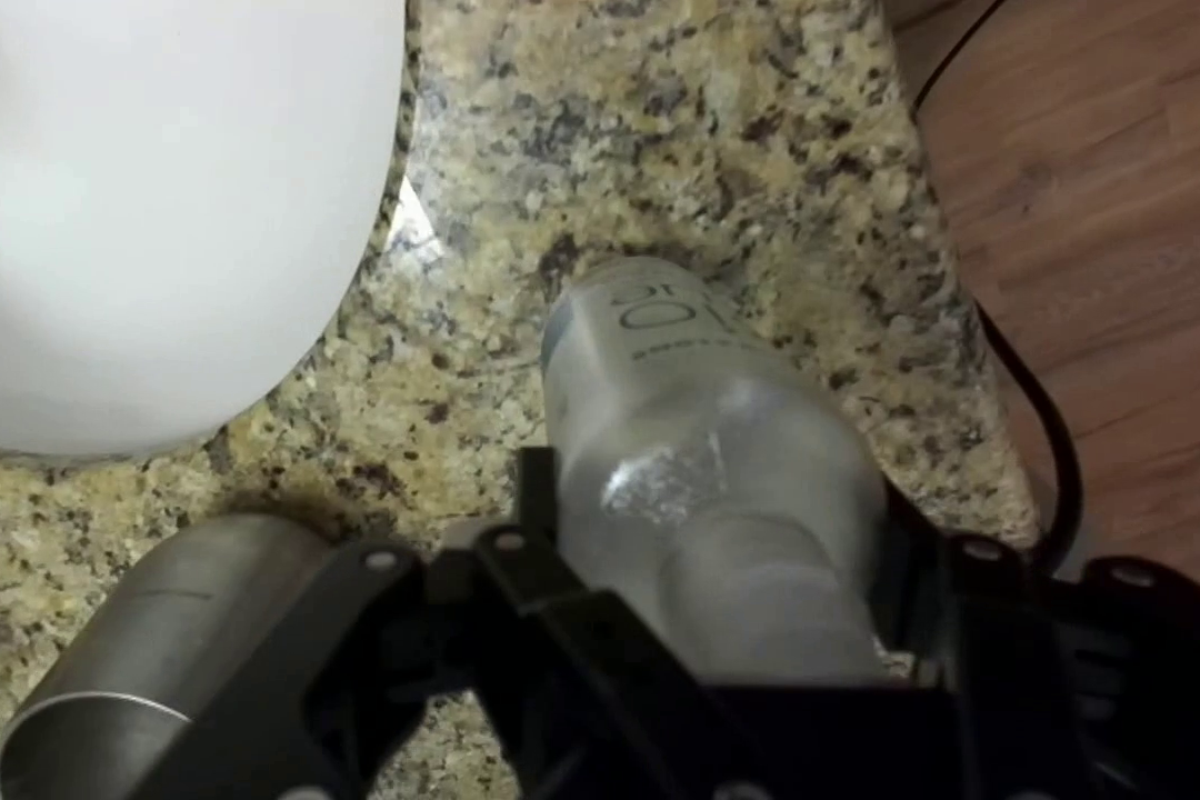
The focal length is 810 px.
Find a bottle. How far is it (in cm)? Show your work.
Position in the image: (718, 476)
Endpoints: (560, 472), (876, 470)
Apparent span = √((876 - 560)² + (472 - 470)²) = 316 px
Physical span ≈ 5.5 cm
Depth = focal length × physical span / apparent span = 810 × 5.5 / 316 = 14.1 cm
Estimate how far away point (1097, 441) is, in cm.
120.6
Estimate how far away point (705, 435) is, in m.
0.14
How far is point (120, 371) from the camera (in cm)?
30.2
